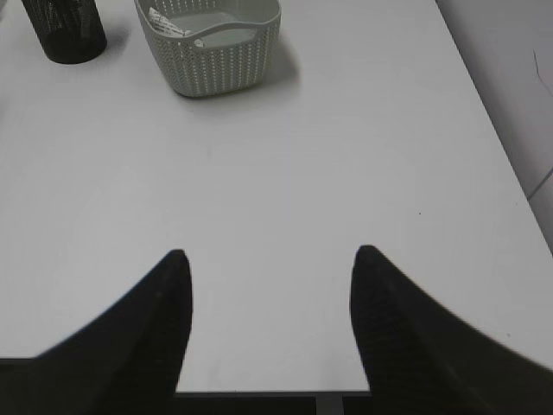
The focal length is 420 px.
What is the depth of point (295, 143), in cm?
45.9
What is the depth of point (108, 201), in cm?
40.5
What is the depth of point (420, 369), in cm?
7.4
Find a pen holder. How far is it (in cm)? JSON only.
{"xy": [65, 30], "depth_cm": 50.4}
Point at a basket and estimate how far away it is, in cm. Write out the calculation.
Location: (226, 54)
Edges: (150, 49), (272, 49)
Apparent span = 272 - 150 = 122 px
Real span: about 13.2 cm
Distance from the camera = focal length * real span / apparent span = 420 * 13.2 / 122 = 45.4 cm
